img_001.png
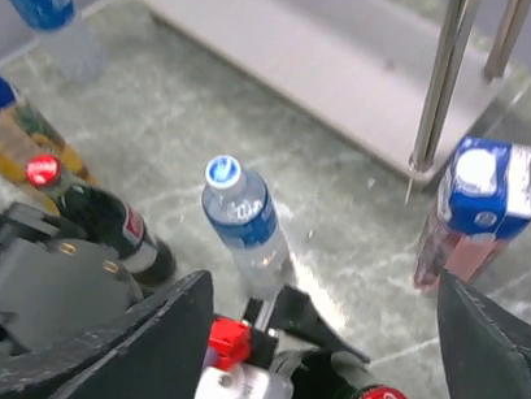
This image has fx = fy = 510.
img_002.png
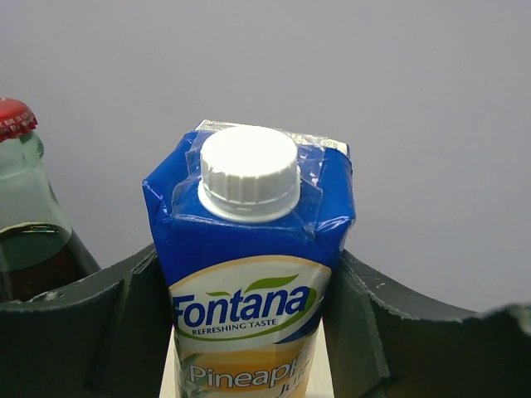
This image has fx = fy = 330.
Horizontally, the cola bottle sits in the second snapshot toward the left.
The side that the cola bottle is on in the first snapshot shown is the left.
